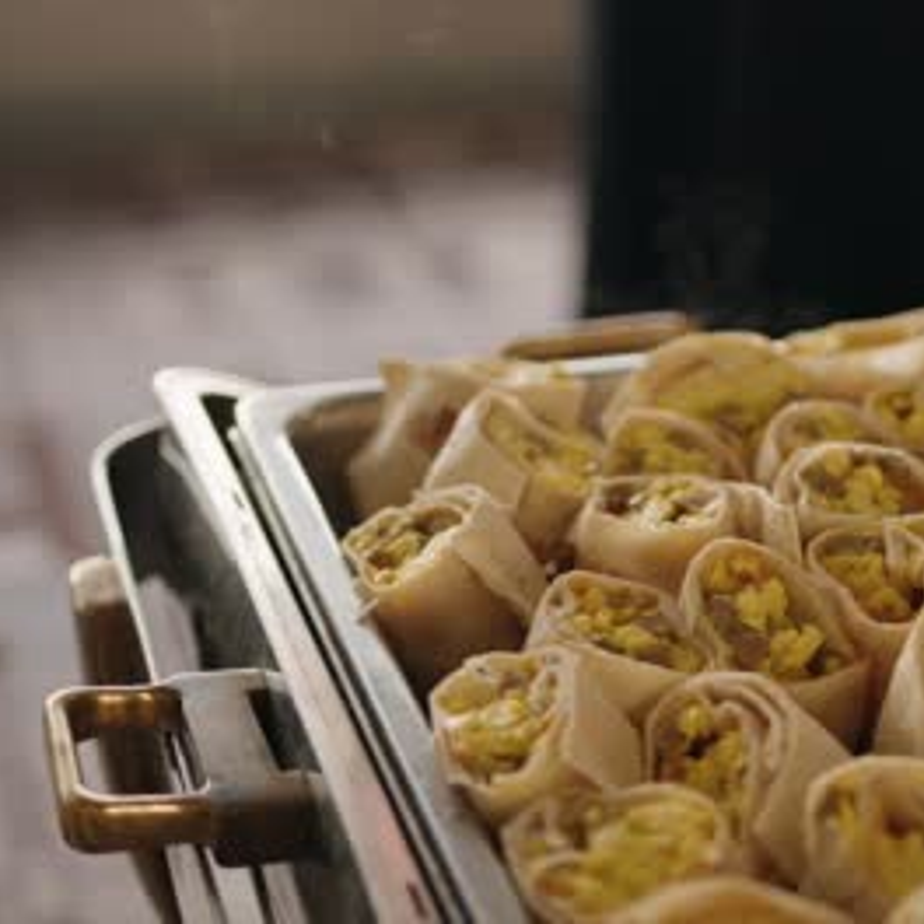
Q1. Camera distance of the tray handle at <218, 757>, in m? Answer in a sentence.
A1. From the viewpoint of this photo, the tray handle at <218, 757> is 0.846 m away.

